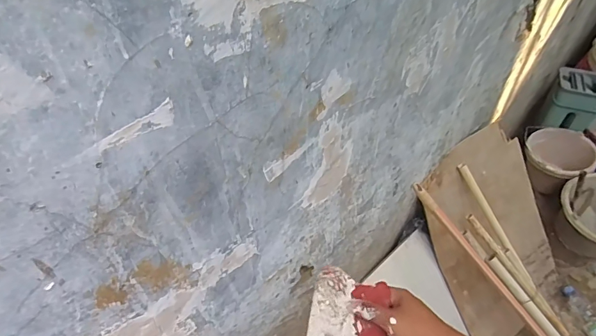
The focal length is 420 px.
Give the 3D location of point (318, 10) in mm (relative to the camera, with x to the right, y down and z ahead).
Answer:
(19, -149, 403)

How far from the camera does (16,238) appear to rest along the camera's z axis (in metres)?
0.28

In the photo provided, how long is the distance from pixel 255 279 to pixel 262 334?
20.1 centimetres

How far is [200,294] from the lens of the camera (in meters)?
0.52

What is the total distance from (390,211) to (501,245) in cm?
44.1

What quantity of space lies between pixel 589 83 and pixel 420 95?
57.55 inches

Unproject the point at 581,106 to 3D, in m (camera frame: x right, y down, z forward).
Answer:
(1.157, -0.250, 1.718)

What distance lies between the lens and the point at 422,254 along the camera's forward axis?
47.56 inches

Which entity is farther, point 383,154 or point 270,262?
point 383,154

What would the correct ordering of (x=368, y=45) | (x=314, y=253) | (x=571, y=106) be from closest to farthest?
(x=368, y=45) < (x=314, y=253) < (x=571, y=106)

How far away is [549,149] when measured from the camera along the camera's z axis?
1741 mm

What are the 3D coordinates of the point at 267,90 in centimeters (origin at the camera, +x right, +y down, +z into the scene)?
(-3.0, -7.4, 40.7)

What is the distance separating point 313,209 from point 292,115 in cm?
21.9

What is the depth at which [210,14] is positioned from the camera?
0.31 m

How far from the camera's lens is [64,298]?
13.64 inches

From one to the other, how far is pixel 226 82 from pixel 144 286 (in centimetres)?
22.3

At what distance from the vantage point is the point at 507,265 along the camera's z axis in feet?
3.93

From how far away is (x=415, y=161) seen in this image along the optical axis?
0.93 m

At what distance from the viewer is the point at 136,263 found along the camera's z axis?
1.292 ft

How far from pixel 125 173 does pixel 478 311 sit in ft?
4.40

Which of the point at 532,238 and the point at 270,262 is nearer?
the point at 270,262

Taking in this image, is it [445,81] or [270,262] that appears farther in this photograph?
[445,81]

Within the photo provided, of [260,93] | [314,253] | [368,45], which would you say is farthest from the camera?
[314,253]
